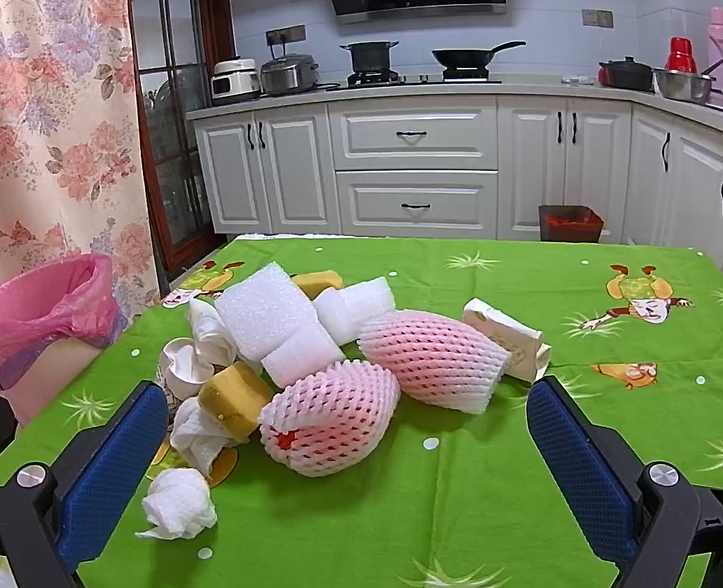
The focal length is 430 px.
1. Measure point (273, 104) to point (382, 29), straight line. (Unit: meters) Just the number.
0.78
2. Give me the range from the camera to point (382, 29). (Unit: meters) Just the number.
2.01
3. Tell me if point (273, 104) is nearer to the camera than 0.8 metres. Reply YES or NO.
NO
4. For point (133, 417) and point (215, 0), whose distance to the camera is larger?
point (215, 0)
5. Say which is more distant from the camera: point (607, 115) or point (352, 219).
point (352, 219)
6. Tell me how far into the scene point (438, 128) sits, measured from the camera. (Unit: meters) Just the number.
1.71
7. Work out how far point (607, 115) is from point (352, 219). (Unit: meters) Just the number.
1.26
